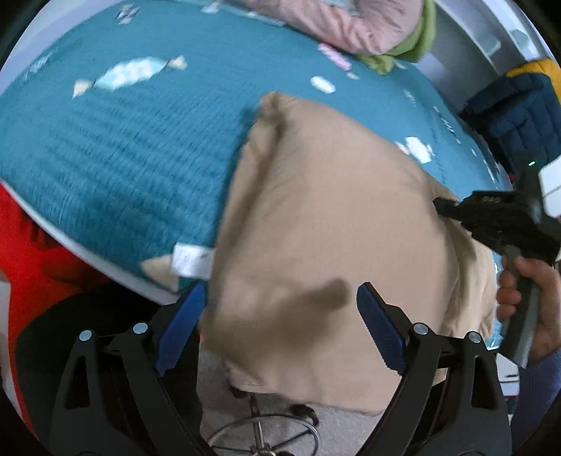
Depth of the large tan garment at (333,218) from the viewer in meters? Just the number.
0.139
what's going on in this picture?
a tan piece of fabric is spread over a blue patterned cover, with dark gripper jaws in front and a hand holding a black tool at the right.
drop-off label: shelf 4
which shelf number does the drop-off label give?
the label says shelf 4.
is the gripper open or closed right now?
it's open
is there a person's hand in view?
yes, part of a hand shows at the right side.
